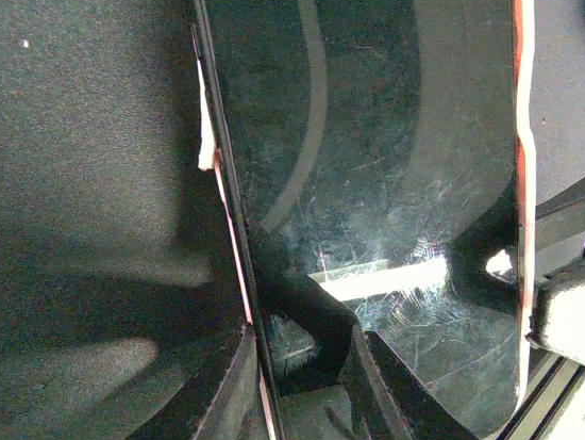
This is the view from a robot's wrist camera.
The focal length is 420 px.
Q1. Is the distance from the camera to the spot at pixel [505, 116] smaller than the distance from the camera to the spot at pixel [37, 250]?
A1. no

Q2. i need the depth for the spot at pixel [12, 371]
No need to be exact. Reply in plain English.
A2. Approximately 3 in.

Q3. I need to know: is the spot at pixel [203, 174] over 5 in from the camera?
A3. no

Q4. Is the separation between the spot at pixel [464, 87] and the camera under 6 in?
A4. yes

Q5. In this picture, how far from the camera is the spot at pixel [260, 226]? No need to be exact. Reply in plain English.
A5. It's 3 in away.

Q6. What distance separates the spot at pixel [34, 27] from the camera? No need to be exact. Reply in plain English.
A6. About 3 in from the camera.

